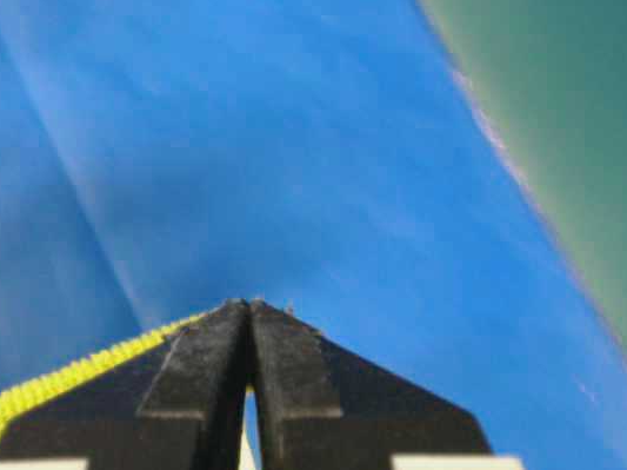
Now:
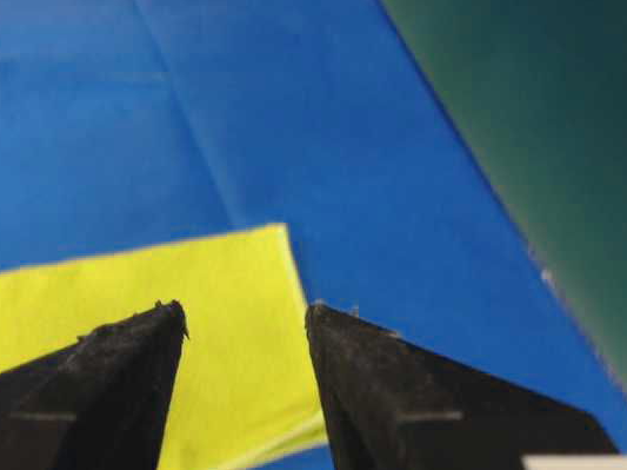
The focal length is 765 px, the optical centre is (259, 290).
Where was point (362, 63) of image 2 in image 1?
out of view
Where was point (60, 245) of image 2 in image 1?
out of view
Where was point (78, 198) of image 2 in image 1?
out of view
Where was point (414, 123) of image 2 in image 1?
out of view
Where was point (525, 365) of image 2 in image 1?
[428, 233]
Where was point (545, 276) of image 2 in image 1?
[456, 89]
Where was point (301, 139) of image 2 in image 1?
out of view
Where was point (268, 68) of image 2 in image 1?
out of view
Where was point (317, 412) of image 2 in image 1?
hidden
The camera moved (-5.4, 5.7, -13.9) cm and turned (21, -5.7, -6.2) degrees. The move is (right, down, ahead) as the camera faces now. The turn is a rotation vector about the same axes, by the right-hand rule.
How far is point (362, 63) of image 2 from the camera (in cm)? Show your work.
Same point in image 1: out of view, so can't triangulate
Estimated depth ≈ 57.4 cm
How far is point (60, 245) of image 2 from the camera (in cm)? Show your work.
Same point in image 1: out of view, so can't triangulate
Estimated depth ≈ 45.0 cm
